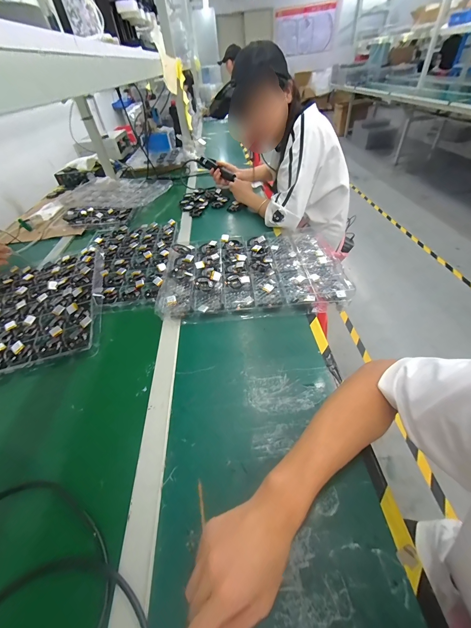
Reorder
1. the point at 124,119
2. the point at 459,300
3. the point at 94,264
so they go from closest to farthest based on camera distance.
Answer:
the point at 94,264
the point at 459,300
the point at 124,119

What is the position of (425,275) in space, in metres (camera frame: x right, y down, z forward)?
(1.283, -0.259, 1.732)

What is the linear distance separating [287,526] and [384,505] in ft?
0.450

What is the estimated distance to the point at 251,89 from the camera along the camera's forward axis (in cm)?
79.5

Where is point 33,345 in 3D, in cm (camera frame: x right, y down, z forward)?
(-43.7, 6.8, 55.5)

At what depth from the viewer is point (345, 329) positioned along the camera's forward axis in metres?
1.447

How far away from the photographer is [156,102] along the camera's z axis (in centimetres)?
169.3

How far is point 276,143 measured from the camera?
89.0 cm

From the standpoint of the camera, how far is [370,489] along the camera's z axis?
1.091 feet

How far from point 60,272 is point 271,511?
78.6 centimetres

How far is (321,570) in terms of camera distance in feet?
0.933

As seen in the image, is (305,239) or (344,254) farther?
(344,254)

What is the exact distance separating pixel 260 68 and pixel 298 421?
3.096 ft

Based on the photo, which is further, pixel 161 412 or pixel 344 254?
pixel 344 254

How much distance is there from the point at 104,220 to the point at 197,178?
611mm

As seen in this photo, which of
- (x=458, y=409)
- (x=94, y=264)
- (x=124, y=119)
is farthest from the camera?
(x=124, y=119)

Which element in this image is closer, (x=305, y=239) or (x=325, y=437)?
(x=325, y=437)

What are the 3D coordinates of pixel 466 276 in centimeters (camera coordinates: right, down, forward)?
(154.3, -25.1, 171.1)

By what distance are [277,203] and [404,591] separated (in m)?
0.855

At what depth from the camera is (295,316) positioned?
56.6cm

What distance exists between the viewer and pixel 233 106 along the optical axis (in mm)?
847

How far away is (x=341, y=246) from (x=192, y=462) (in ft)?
3.125

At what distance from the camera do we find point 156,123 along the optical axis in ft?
5.676
